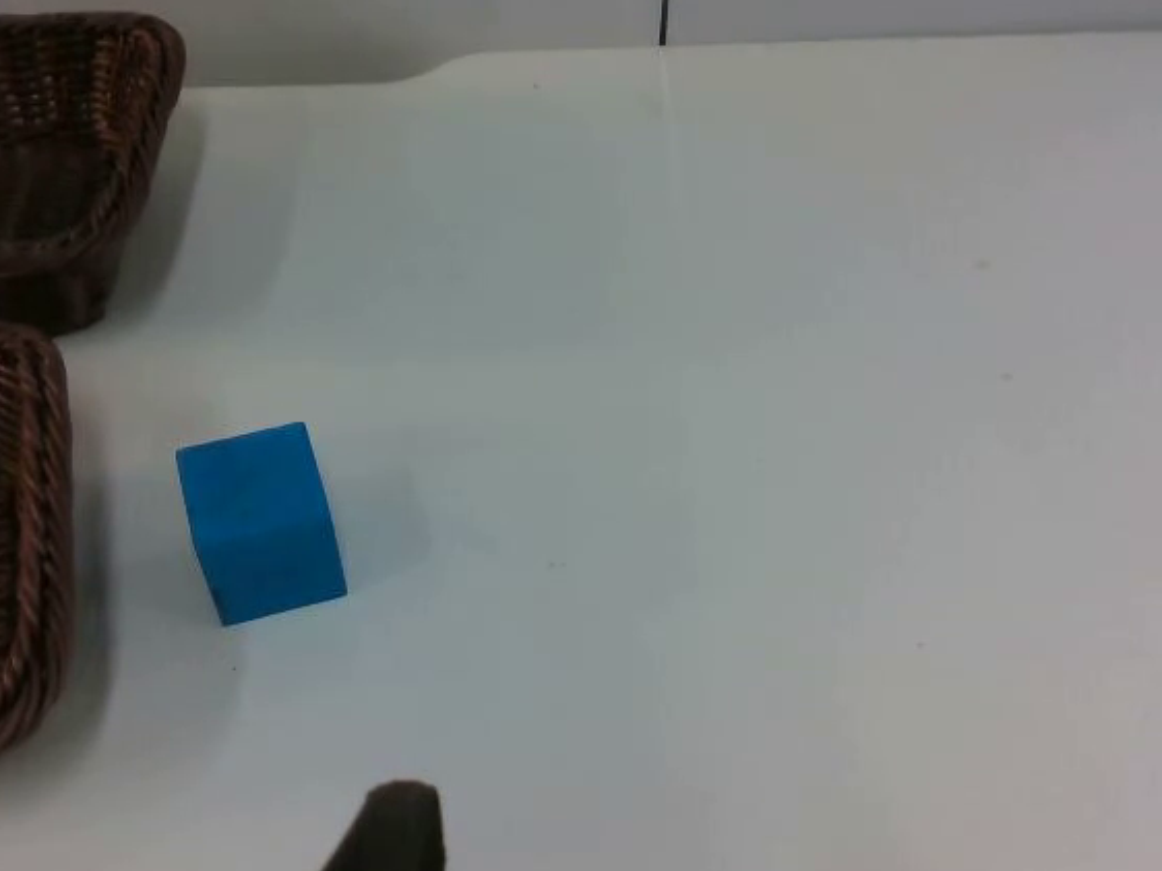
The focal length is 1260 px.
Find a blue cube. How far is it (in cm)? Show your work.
Pixel: (255, 497)
Opposite edges: (238, 436), (282, 611)
Span in pixels = √((282 − 238)² + (611 − 436)²) = 180 px
Actual span ≈ 6.7 cm
Depth = focal length × actual span / span in pixels = 1260 × 6.7 / 180 = 46.9 cm
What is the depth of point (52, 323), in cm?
56.8
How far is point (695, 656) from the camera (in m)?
0.458
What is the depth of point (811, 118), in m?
0.674
